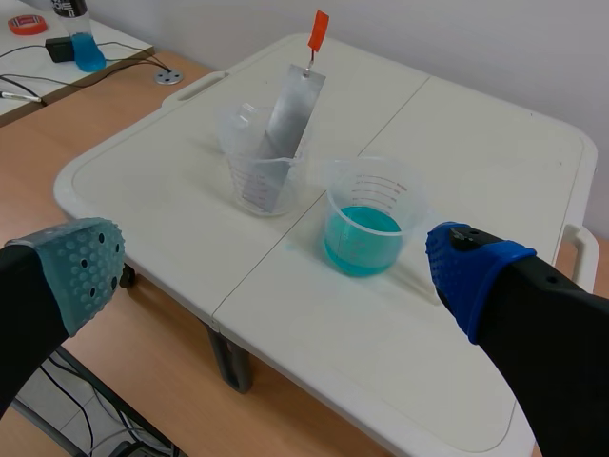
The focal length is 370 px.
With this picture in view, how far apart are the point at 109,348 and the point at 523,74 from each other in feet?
2.609

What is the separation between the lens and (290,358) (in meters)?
0.314

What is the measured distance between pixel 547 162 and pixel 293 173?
0.374m

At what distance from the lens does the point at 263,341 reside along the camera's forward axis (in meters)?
0.321

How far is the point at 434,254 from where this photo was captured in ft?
0.366

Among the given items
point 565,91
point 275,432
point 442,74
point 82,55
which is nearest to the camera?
point 275,432

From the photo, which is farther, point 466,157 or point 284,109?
point 466,157

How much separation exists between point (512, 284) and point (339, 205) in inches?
11.82

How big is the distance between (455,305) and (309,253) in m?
0.287

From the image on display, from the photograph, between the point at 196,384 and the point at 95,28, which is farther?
the point at 95,28

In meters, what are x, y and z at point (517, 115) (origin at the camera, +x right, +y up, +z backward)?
(0.328, 0.175, -0.583)

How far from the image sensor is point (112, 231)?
10.5 centimetres

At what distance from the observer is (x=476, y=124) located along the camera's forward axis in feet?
1.838

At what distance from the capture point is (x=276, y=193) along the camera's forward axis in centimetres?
39.3

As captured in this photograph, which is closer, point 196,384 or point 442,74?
point 196,384

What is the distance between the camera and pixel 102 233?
100 millimetres

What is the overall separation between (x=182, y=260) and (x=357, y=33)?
605 millimetres

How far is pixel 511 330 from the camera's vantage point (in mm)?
82

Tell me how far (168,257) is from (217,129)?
0.701ft

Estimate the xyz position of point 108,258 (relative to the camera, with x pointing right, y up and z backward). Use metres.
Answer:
(-0.056, -0.009, -0.103)

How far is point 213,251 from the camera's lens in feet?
1.244

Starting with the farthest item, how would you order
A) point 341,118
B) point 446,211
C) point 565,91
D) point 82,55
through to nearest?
point 82,55
point 565,91
point 341,118
point 446,211

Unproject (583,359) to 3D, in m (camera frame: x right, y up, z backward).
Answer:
(0.047, -0.023, -0.063)
